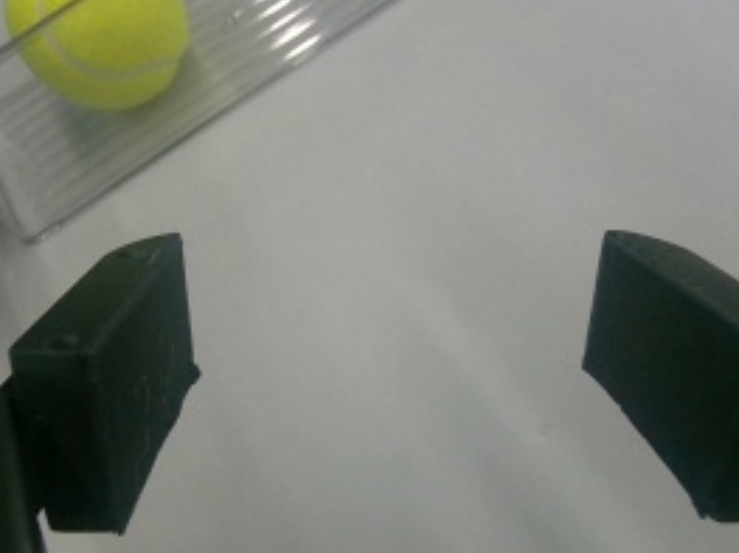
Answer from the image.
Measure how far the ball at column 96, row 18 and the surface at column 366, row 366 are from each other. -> 5.9 in
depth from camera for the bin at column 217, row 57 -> 10.7 in
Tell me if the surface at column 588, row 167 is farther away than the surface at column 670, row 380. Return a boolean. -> true
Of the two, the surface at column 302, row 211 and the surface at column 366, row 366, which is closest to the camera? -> the surface at column 366, row 366
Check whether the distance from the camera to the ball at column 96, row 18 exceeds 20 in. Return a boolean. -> false
